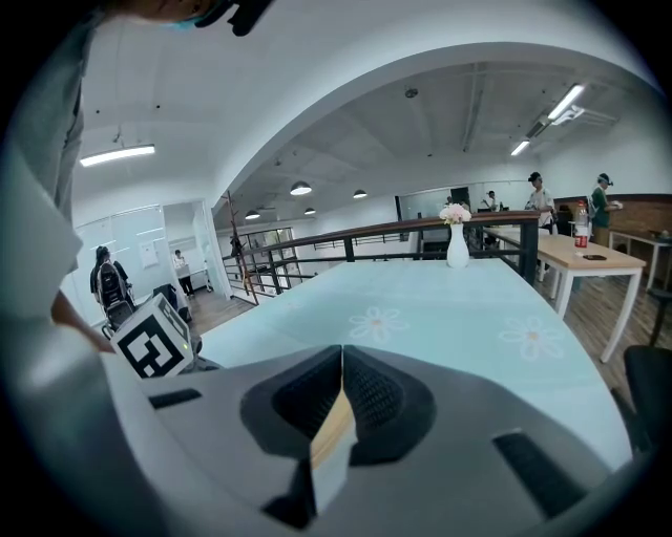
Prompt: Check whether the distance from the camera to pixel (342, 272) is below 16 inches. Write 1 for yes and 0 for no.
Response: 0

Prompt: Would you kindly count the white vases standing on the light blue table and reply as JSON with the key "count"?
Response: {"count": 1}

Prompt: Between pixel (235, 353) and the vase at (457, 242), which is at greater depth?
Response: the vase at (457, 242)

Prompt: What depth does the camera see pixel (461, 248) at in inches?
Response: 24.2 inches

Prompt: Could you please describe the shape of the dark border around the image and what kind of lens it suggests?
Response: Rounded, suggesting a fisheye lens

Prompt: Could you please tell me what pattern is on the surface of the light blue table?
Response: Pale flower shapes

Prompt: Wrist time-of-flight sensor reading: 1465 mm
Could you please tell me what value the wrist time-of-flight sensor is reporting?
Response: 1465 mm

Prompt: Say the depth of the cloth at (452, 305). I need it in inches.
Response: 15.3 inches

